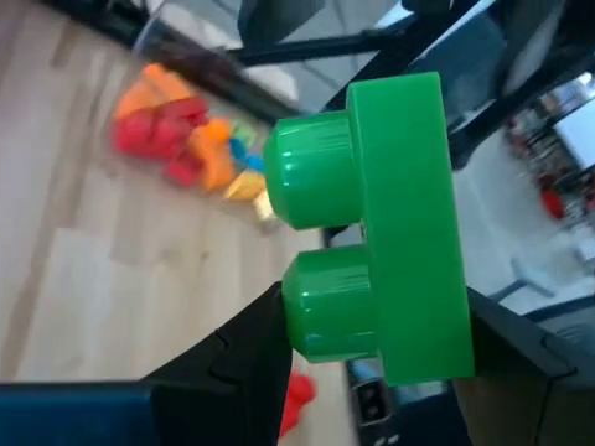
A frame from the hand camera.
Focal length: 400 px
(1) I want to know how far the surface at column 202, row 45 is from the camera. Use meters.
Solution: about 0.56 m
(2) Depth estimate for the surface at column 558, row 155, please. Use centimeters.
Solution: about 456 cm
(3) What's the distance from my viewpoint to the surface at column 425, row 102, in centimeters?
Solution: about 8 cm
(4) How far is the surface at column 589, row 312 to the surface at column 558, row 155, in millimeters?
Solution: about 4015 mm
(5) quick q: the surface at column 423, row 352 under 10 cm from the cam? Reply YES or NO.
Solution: YES
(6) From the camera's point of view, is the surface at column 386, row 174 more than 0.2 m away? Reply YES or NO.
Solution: NO
